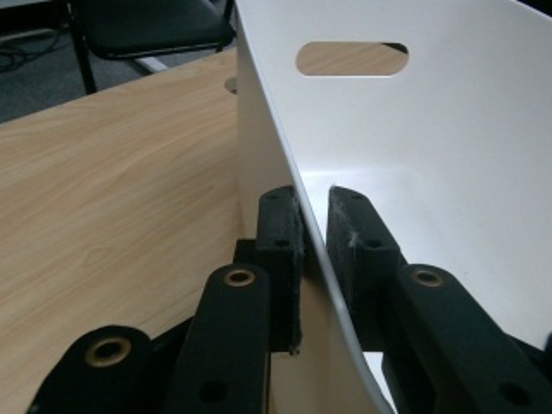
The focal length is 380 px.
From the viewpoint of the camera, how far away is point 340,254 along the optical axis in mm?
87

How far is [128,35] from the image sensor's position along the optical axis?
0.902 meters

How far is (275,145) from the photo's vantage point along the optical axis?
0.140 m

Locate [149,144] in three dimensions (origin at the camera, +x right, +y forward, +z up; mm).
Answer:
(-115, 338, 57)

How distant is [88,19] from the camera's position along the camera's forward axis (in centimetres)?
93.6

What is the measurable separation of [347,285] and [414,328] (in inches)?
0.82

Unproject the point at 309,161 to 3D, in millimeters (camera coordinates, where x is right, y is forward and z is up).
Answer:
(27, 307, 37)

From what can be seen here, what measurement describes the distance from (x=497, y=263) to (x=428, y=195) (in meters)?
0.071

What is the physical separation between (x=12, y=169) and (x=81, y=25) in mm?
789

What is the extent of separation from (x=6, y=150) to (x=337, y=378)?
348 mm

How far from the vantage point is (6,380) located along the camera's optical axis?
0.629ft

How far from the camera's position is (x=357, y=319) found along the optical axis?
81 mm

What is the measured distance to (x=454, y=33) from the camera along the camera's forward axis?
0.265 metres

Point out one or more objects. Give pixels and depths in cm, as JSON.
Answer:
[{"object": "thin white wall", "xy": [323, 252], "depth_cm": 8.7}]

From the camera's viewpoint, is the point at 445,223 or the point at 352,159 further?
the point at 352,159

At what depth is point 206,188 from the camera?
0.304 m

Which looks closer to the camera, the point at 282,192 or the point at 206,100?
the point at 282,192

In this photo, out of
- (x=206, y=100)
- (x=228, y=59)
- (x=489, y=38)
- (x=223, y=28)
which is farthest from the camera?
(x=223, y=28)
